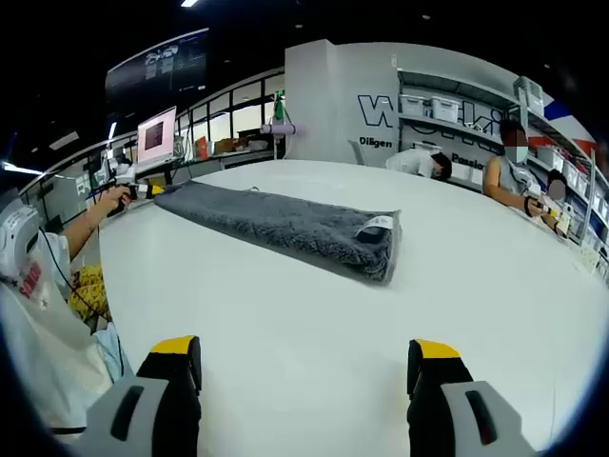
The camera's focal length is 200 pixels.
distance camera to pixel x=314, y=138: 264.3 centimetres.
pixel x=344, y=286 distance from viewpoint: 19.5 centimetres.
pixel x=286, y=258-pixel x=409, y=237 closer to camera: Pixel x=286, y=258.
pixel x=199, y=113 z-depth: 416.0 centimetres.
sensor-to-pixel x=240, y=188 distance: 56.2 centimetres.
